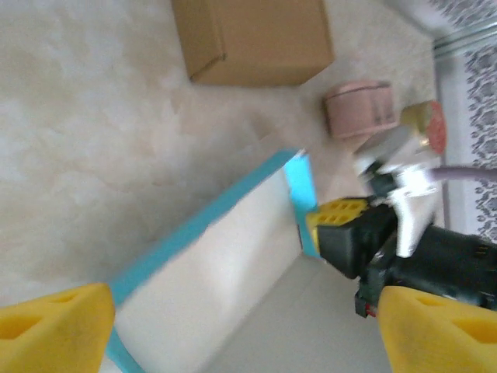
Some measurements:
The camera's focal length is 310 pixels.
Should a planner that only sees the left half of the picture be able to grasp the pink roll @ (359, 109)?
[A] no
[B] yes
[A]
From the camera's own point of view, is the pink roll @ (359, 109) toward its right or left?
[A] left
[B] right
[B]
